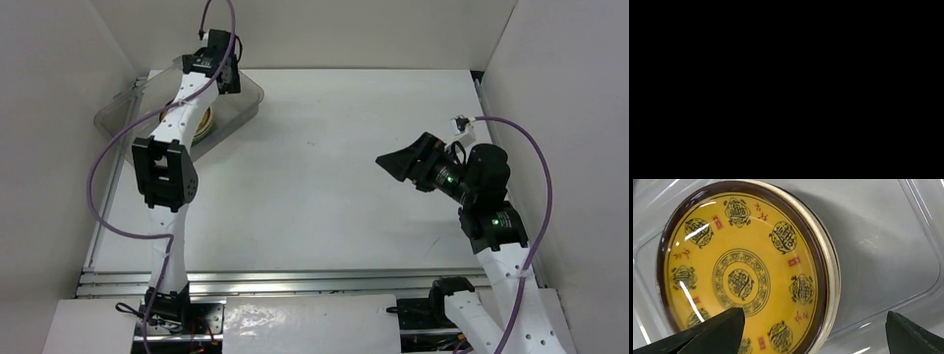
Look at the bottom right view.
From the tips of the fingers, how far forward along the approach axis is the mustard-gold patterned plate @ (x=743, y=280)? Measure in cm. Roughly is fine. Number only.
6
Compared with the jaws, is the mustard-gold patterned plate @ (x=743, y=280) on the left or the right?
left
